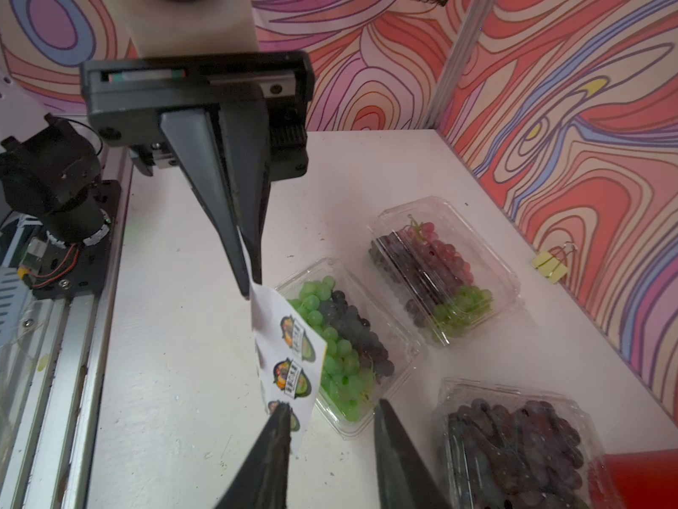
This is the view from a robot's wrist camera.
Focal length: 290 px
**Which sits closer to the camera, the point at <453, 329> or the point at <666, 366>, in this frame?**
the point at <453, 329>

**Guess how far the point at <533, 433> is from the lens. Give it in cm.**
30.2 centimetres

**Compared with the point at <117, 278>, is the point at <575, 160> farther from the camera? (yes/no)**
yes

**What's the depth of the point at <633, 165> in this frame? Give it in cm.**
45.3 centimetres

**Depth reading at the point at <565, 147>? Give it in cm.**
53.6 centimetres

